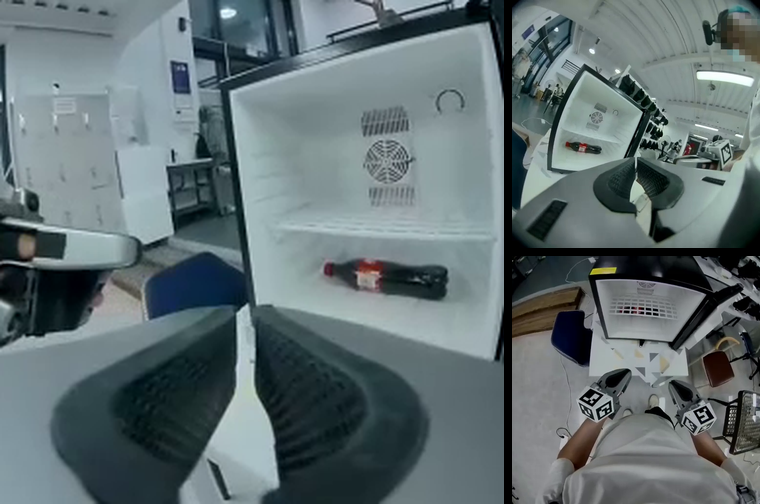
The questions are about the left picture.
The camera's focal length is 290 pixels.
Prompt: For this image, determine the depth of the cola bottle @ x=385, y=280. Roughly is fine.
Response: Approximately 21 in.

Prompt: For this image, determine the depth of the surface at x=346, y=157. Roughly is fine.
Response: Approximately 21 in.

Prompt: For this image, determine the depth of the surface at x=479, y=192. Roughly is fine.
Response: Approximately 16 in.

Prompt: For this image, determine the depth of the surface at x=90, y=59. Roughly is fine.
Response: Approximately 94 in.

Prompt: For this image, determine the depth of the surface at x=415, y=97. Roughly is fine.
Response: Approximately 16 in.

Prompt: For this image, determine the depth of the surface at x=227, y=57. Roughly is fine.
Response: Approximately 150 in.

